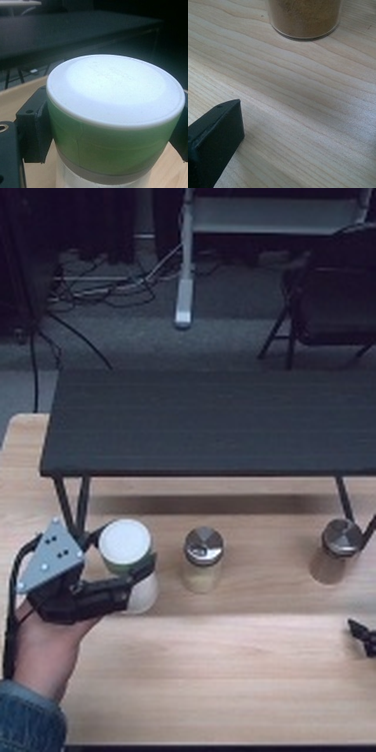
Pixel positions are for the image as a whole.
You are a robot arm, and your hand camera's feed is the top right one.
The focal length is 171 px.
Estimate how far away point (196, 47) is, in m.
0.112
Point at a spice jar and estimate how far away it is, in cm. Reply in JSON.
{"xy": [305, 18], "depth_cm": 9.9}
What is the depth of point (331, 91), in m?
0.096
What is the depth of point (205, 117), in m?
0.060
